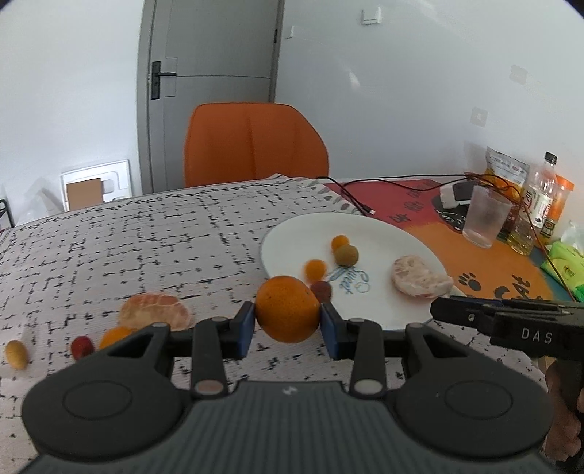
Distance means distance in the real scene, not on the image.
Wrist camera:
point (315,280) to point (282,77) dist ... 1639 mm
camera range to point (251,351) ... 211 mm
closest between point (367,315) and point (473,356) ... point (473,356)
lens-to-point (282,77) distance ... 1499 mm
distant one of point (310,245), point (190,295) ... point (310,245)
point (315,280) camera depth ... 284 mm
distance from point (367,315) to point (473,356) ... 195 mm
